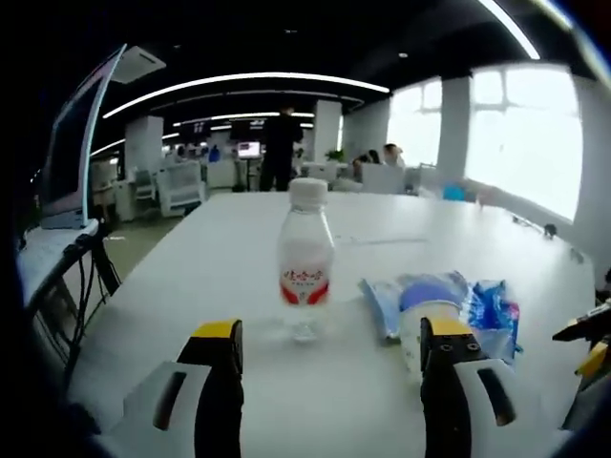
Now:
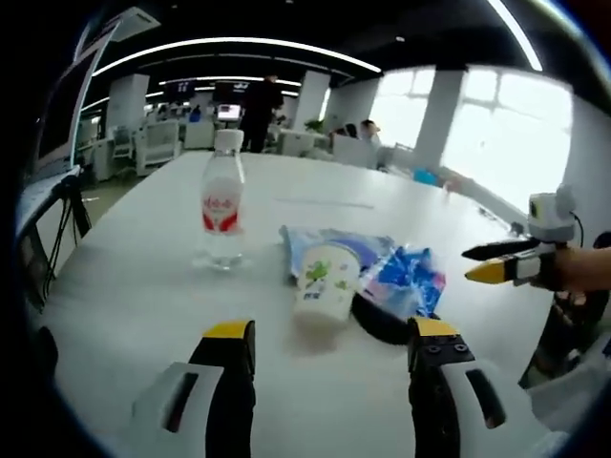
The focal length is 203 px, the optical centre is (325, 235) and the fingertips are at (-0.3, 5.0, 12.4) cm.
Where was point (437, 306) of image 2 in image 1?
[517, 337]
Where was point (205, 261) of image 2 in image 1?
[283, 333]
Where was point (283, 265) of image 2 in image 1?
[373, 325]
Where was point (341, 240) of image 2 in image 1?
[420, 287]
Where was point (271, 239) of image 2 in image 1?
[348, 295]
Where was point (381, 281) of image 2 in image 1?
[472, 324]
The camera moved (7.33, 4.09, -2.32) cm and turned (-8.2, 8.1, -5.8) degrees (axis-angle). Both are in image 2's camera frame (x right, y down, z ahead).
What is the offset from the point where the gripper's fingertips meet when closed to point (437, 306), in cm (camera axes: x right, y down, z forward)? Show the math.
Match in image 1: (517, 337)
Lens distortion: too large to triangulate
Depth ≈ 27.5 cm
Right of the camera ≈ 17.9 cm
Down from the camera ≈ 11.4 cm
From the fingertips = (right, down, depth) - fingertips = (17.9, 11.4, 27.5) - (-0.3, 5.0, 12.4) = (18.2, 6.4, 15.1) cm
Between the fingers? no
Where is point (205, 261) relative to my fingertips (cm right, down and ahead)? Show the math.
Match in image 1: (283, 333)
Lens distortion: too large to triangulate
Depth ≈ 25.1 cm
Right of the camera ≈ -17.1 cm
Down from the camera ≈ 3.7 cm
From the fingertips = (right, down, depth) - fingertips = (-17.1, 3.7, 25.1) - (-0.3, 5.0, 12.4) = (-16.8, -1.3, 12.7) cm
Between the fingers? no
